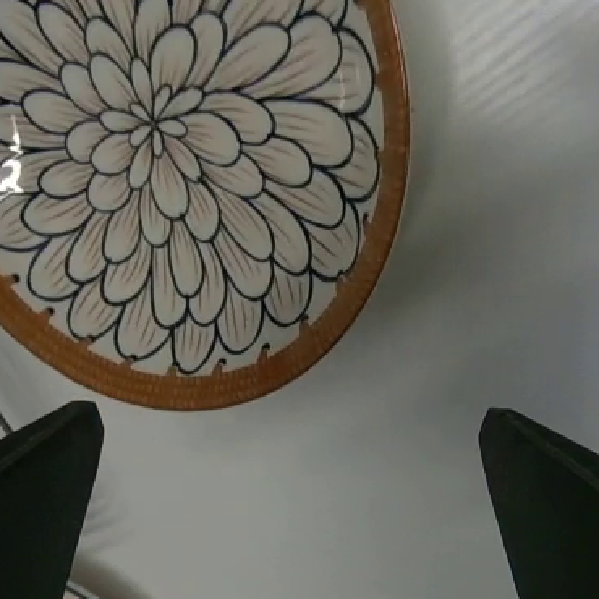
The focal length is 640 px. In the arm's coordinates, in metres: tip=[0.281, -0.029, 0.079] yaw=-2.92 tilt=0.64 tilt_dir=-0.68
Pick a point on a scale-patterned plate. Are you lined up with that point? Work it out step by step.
Scale-patterned plate: at (151, 125)
Where the gripper would land if it went straight down: (397, 304)
Offset right in the image ≈ -0.094 m
Offset up in the image ≈ 0.059 m
Image right, in the arm's axes = (cos(yaw), sin(yaw)) = (cos(-2.92), sin(-2.92)) = (-0.976, -0.220)
Image up, in the arm's axes = (-sin(yaw), cos(yaw)) = (0.220, -0.976)
Move = offset right · image right + offset up · image up = -0.094 · (-0.976, -0.220) + 0.059 · (0.220, -0.976) = (0.105, -0.037) m
Target = tip + move = (0.281, -0.029) + (0.105, -0.037) = (0.386, -0.066) m
Length of the move = √(0.105² + (-0.037)²) = 0.111 m
Lined up (within 0.02 m)? 0.111 ≥ 0.02, so no
